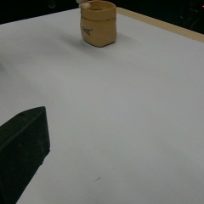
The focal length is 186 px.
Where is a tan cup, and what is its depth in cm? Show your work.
Position in the image: (98, 23)
Endpoints: (81, 23), (115, 23)
Size in pixels = 115 - 81 = 34 px
Real size ≈ 7.4 cm
Distance from the camera = focal length × real size / size in pixels = 186 × 7.4 / 34 = 40.5 cm
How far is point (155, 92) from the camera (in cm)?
28.9
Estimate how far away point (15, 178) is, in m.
0.07
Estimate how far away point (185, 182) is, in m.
0.18
